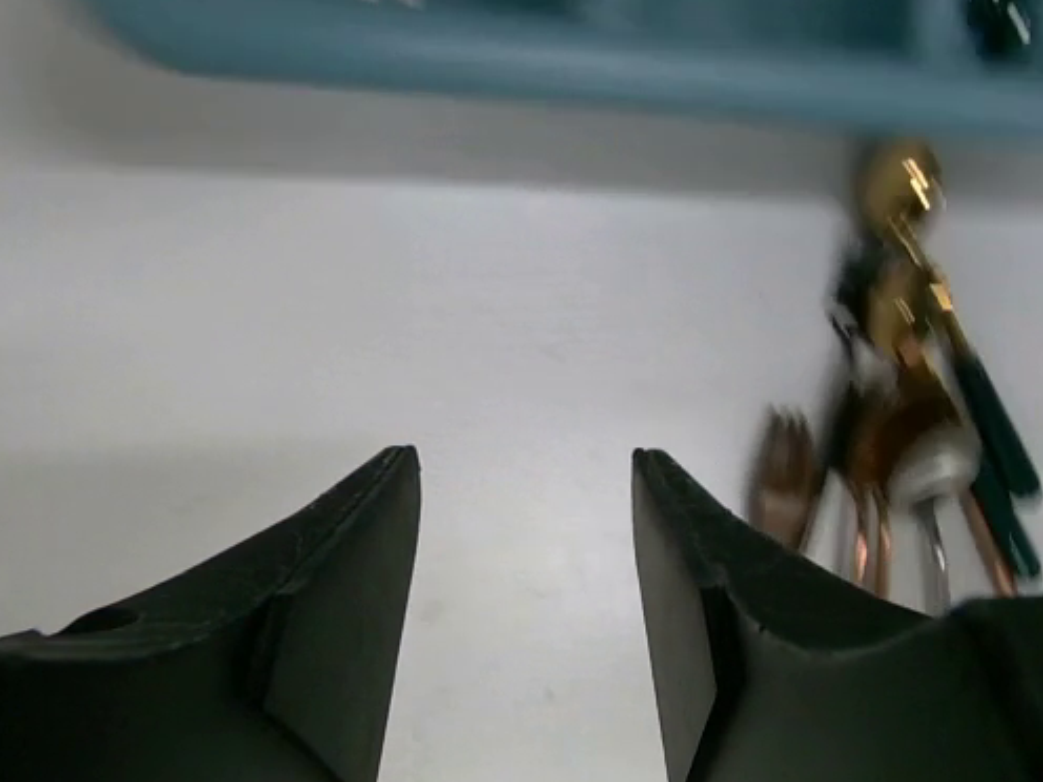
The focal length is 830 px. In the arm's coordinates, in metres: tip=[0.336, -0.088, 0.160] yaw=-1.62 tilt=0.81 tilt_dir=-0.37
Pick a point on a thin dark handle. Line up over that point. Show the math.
Thin dark handle: pixel (997, 431)
Going straight down, the gripper lands at: (403, 370)
Gap right in the picture ~ 0.265 m
Gap up in the picture ~ -0.040 m
Picture right, in the arm's axes = (cos(yaw), sin(yaw)) = (cos(-1.62), sin(-1.62)) = (-0.049, -0.999)
Picture up, in the arm's axes = (-sin(yaw), cos(yaw)) = (0.999, -0.049)
Move = gap right * picture right + gap up * picture up = 0.265 * (-0.049, -0.999) + (-0.040) * (0.999, -0.049) = (-0.053, -0.263) m
Goal = tip + move = (0.336, -0.088) + (-0.053, -0.263) = (0.283, -0.351) m
Distance to move = sqrt((-0.053)**2 + (-0.263)**2) = 0.268 m
Lined up to begin with (within 0.02 m)? 0.268 >= 0.02, so no
